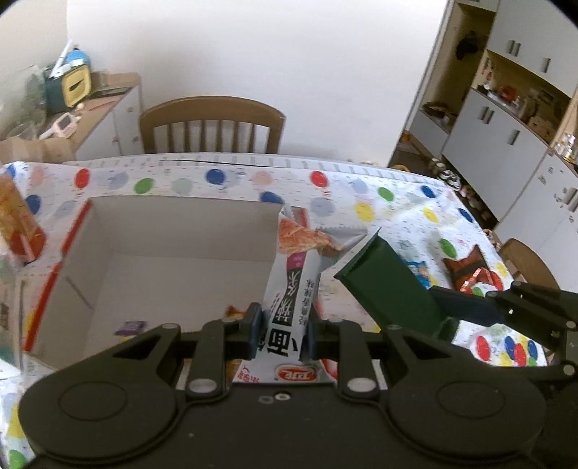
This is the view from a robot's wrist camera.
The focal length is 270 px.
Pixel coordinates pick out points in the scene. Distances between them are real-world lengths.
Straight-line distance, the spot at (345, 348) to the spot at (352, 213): 43 cm.
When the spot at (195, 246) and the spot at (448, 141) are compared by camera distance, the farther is the spot at (448, 141).
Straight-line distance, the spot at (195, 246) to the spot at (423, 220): 45 cm.
